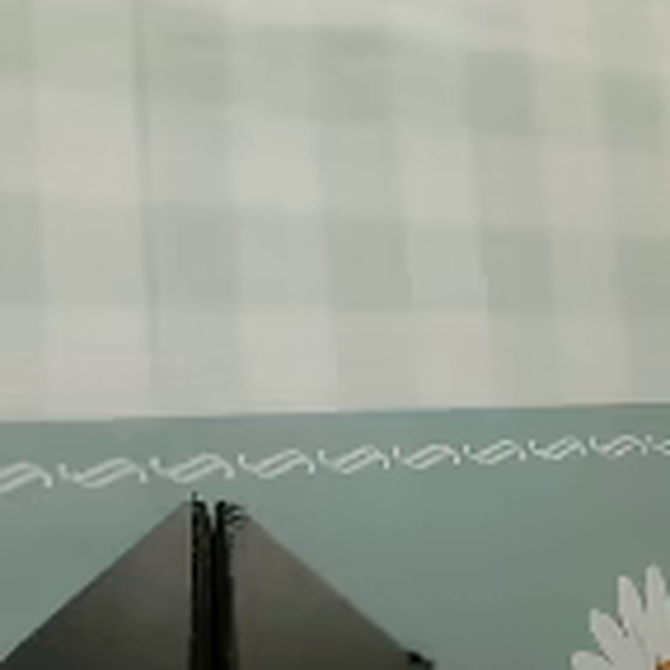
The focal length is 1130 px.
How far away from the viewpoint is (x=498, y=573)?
467 millimetres

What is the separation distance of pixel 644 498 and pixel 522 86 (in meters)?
0.19

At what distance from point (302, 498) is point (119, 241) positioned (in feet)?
0.39

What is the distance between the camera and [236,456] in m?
0.41

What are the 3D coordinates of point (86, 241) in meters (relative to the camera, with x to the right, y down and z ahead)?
(-0.088, -0.033, 0.394)

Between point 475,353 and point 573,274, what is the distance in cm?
6.9

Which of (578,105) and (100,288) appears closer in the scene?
(100,288)

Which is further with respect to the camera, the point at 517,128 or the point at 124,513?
the point at 517,128

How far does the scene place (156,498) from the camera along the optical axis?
1.294 ft

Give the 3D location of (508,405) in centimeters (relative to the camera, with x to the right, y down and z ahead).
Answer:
(7.3, 3.0, 48.3)

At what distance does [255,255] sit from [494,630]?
0.18m

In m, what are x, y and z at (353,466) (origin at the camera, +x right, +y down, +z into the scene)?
(0.007, 0.051, 0.439)

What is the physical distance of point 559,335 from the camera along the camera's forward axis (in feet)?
1.65

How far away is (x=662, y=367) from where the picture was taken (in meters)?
0.53

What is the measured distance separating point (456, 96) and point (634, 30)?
119mm

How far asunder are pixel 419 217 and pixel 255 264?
81 millimetres

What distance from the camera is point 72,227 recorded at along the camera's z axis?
39.2cm

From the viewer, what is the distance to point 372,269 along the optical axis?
1.499 feet

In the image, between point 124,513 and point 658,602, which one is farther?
point 658,602

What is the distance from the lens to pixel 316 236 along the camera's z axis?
0.44 meters

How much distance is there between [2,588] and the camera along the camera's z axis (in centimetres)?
36.1
